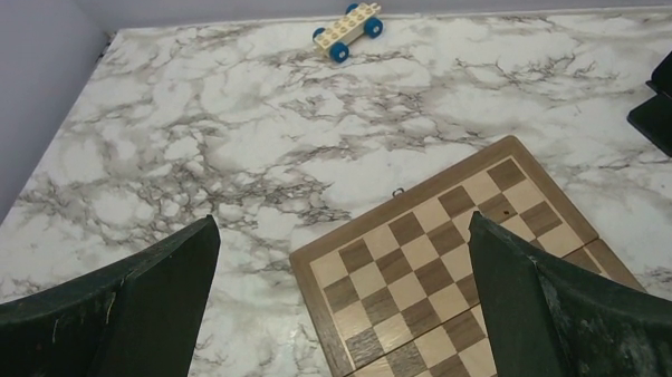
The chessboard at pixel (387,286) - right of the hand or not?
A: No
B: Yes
B
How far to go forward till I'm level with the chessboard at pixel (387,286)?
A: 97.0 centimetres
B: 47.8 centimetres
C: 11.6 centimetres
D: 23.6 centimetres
C
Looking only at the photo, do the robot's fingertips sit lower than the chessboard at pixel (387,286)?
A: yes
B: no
B
